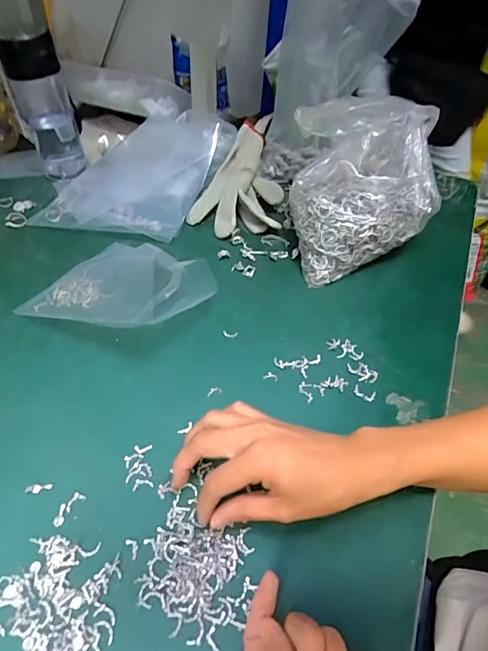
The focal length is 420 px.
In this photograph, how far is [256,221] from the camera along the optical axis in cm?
55.9

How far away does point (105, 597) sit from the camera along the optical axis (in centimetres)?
27.7

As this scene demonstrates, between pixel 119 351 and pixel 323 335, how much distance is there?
0.207 meters

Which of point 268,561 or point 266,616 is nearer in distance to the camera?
point 266,616

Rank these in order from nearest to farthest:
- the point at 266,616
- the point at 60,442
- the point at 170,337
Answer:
the point at 266,616, the point at 60,442, the point at 170,337

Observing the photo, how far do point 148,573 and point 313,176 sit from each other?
0.460 m

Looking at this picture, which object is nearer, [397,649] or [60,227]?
[397,649]

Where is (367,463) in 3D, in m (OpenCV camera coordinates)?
(0.082, 0.091, 0.277)

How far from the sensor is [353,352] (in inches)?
16.73

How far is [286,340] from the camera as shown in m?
0.432

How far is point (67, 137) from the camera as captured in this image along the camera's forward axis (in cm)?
59.3

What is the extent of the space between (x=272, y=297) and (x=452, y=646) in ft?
1.118

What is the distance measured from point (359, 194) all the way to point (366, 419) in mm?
248

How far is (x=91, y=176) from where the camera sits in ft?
2.021

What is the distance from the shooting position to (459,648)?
314 millimetres

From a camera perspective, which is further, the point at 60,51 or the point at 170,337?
the point at 60,51

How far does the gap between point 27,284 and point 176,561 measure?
0.341 metres

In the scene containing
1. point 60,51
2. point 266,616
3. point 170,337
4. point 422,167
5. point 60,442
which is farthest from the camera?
point 60,51

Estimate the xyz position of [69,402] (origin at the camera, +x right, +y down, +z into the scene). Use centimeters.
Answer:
(-15.6, 6.8, 37.5)

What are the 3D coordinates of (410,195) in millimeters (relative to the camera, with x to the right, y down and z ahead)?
(192, -150, 485)

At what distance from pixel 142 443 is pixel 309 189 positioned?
1.139 ft

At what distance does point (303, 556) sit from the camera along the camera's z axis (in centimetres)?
30.0

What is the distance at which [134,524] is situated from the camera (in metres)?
0.308
